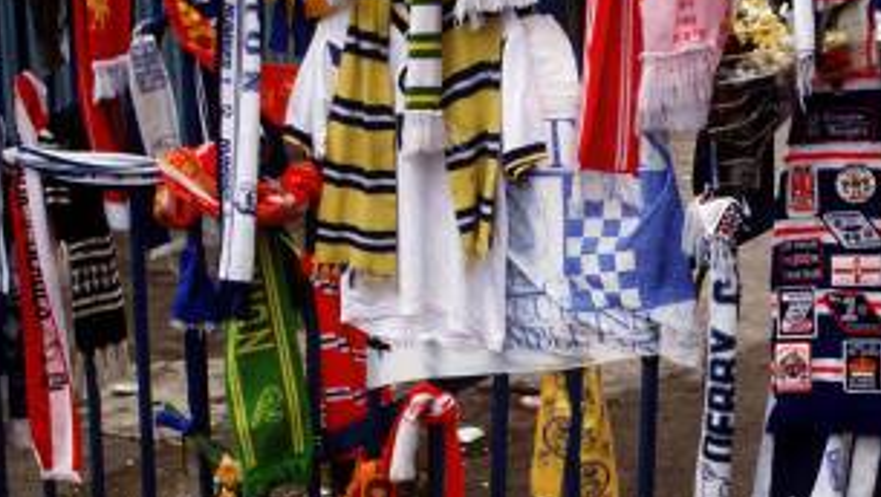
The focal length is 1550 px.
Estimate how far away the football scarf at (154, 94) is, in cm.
363.3
